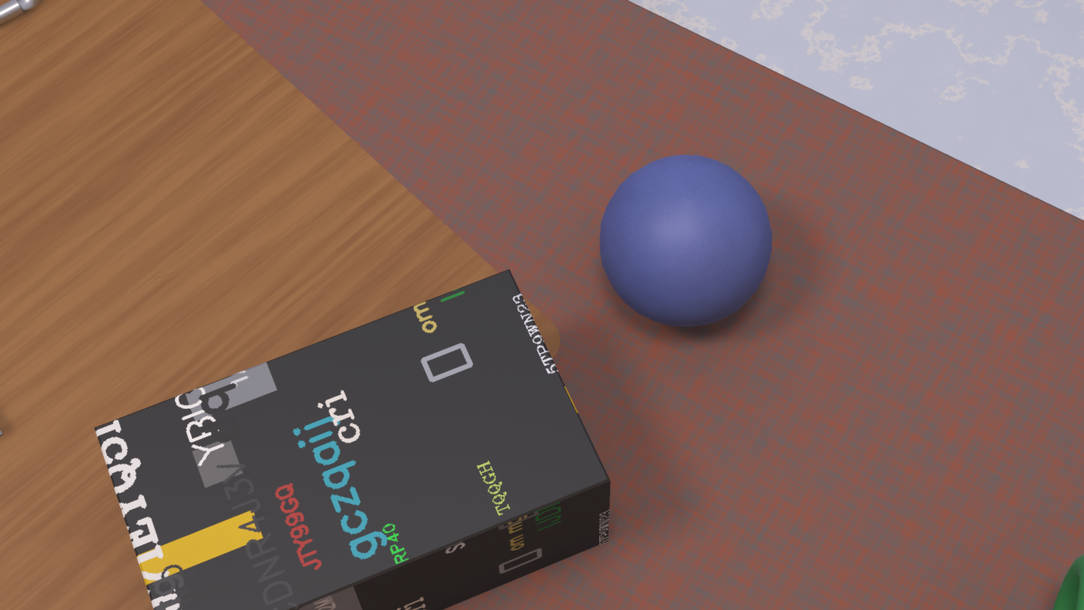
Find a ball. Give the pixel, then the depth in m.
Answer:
(685,241), 0.621 m

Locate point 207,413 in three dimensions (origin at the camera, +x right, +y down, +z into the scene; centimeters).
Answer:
(-11.8, 3.8, 59.3)

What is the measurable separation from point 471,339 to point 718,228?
10.1cm

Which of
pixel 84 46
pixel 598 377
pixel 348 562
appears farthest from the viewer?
pixel 84 46

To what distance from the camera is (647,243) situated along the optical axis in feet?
2.053

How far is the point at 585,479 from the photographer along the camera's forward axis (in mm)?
578

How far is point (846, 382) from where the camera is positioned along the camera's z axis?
26.07 inches

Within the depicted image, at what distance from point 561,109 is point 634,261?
0.119 m

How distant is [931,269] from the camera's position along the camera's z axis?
0.684m

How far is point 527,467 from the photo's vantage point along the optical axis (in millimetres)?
581

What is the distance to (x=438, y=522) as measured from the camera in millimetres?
572

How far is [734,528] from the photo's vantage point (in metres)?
0.635

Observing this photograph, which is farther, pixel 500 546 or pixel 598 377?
pixel 598 377

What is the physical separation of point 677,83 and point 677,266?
0.134 m

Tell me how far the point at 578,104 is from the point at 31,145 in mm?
234

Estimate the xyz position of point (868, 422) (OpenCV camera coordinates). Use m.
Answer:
(0.126, 0.045, 0.654)

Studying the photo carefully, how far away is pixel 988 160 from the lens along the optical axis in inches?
66.80

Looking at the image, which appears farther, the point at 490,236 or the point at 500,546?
the point at 490,236
